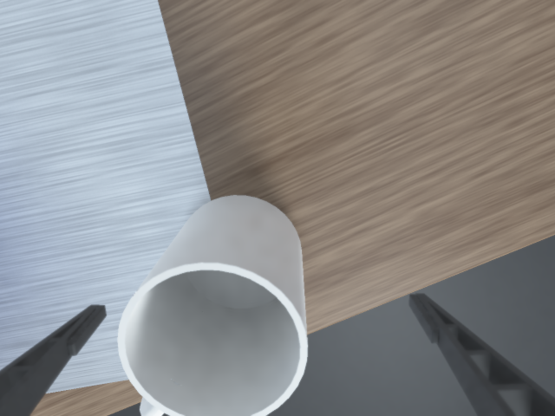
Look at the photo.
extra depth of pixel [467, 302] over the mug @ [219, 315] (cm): 96
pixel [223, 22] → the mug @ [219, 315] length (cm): 17
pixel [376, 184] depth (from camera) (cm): 26
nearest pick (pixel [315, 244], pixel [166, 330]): pixel [166, 330]
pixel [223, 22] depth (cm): 23
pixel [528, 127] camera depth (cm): 24
